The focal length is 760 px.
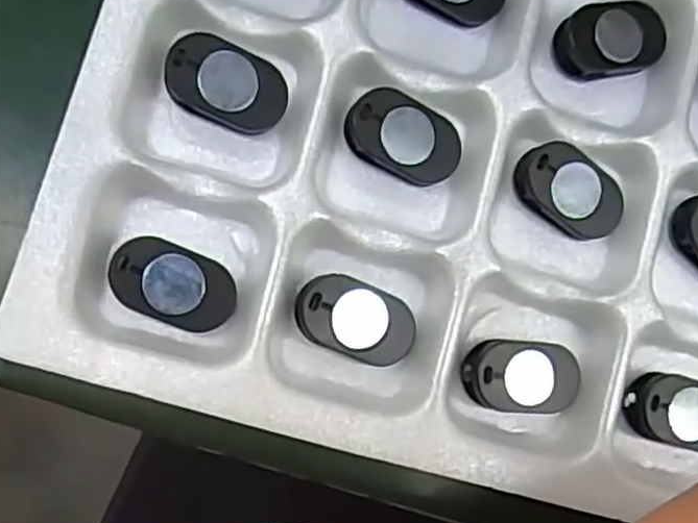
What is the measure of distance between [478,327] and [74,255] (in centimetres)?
9.8

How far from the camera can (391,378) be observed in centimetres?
18.5

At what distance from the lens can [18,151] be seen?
18.1cm

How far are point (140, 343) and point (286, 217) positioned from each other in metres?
0.044

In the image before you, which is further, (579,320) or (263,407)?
(579,320)

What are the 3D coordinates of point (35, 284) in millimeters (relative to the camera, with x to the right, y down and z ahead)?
(-68, 5, 166)

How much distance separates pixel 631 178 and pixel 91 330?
13.7cm

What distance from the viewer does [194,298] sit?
174 mm

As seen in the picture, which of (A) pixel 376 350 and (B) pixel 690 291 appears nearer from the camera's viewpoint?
(A) pixel 376 350

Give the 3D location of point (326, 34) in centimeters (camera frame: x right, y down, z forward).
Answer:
(-0.5, -5.3, 18.2)

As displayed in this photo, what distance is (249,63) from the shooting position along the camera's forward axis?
183 millimetres

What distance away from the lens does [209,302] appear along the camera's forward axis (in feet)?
0.576

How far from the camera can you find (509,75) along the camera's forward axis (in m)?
0.190

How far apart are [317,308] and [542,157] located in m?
0.067

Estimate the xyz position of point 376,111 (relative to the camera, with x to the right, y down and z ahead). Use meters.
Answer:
(0.007, -0.035, 0.184)

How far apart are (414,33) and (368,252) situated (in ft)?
0.193

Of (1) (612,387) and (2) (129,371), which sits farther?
(1) (612,387)

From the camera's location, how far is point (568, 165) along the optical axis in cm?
19.2

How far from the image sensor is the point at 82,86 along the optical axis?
171 millimetres

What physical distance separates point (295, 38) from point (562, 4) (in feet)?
0.240

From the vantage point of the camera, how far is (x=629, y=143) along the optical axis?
19.5 centimetres
